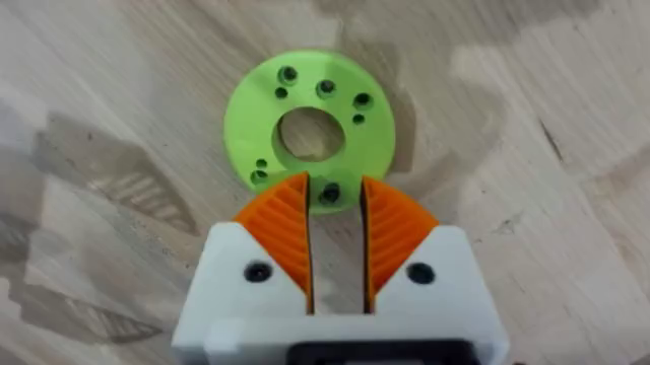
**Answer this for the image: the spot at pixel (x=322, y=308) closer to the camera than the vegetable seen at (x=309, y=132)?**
no

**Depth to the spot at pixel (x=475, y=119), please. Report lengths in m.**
0.199 meters

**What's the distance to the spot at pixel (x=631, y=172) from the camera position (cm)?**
20.6 centimeters

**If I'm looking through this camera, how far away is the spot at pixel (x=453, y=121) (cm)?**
20.0 centimeters

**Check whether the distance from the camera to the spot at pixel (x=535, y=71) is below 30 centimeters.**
yes

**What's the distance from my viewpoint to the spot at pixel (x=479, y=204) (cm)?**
22.0 centimeters

